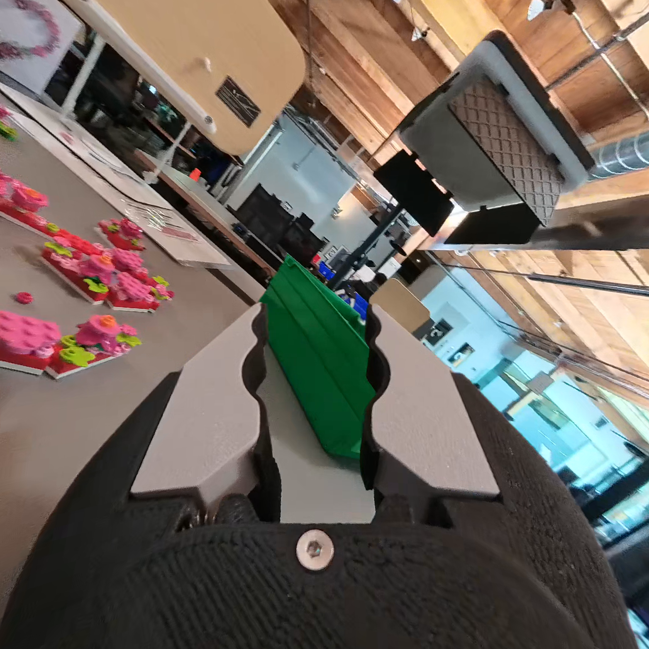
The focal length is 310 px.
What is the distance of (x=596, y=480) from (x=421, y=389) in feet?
22.717

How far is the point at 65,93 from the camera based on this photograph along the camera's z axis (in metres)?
4.102

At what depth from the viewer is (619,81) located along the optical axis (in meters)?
2.547

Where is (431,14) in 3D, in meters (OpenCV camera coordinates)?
(0.944, -2.728, 2.877)

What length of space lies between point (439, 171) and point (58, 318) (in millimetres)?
614

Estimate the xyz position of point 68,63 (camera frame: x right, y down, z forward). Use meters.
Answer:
(-3.025, -3.065, 3.719)

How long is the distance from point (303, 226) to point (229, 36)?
305.3 centimetres

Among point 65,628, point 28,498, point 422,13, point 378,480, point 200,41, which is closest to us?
point 65,628

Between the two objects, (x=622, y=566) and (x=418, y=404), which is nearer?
(x=418, y=404)

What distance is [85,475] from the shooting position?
0.063 meters

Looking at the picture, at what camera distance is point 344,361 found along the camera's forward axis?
32.0 centimetres

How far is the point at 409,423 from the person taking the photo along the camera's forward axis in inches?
3.00

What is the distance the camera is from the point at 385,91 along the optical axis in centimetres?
512.0

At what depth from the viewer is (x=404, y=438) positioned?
72mm

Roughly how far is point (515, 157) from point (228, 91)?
18.05 inches

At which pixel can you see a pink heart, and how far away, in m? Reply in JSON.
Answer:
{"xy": [7, 23], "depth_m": 0.465}

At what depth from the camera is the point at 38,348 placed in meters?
0.139

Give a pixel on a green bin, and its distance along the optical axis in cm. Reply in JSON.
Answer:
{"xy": [318, 364], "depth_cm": 34.5}

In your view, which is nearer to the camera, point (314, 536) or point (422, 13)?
point (314, 536)
